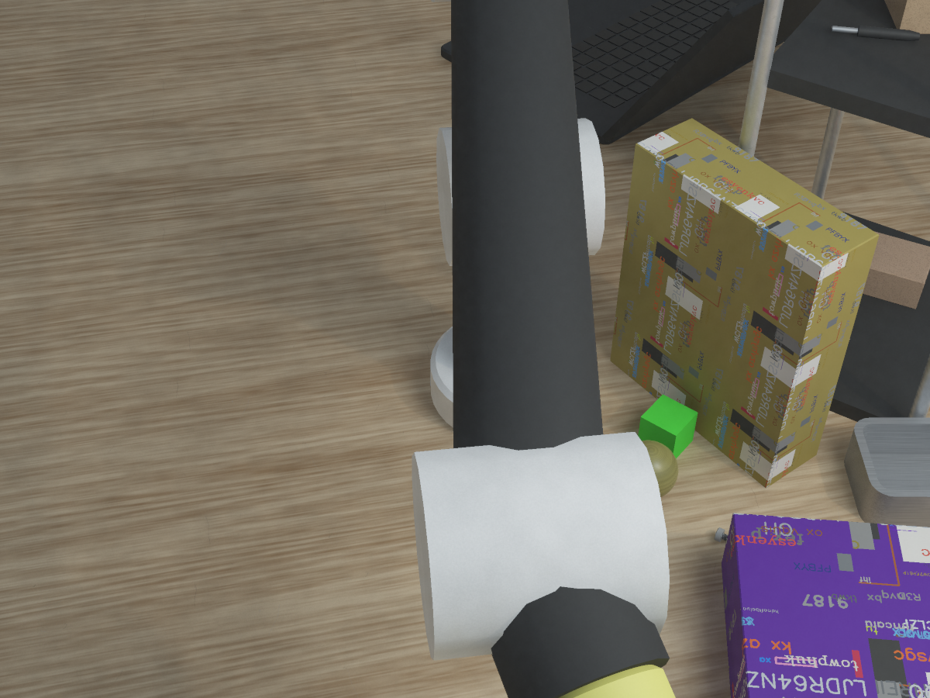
Prompt: From this vantage point, how far off is the plug at x=880, y=32?
1) 165.9 cm
2) 311.0 cm
3) 88.5 cm
Response: 3) 88.5 cm

Prompt: From this vantage point, how far off is the box at x=737, y=296?
1) 158.2 cm
2) 88.0 cm
3) 284.2 cm
4) 510.7 cm
Response: 2) 88.0 cm

Prompt: From this vantage point, how far off is the cube at x=669, y=424?
1) 23.6 cm
2) 95.0 cm
3) 59.7 cm
4) 37.6 cm
Response: 2) 95.0 cm

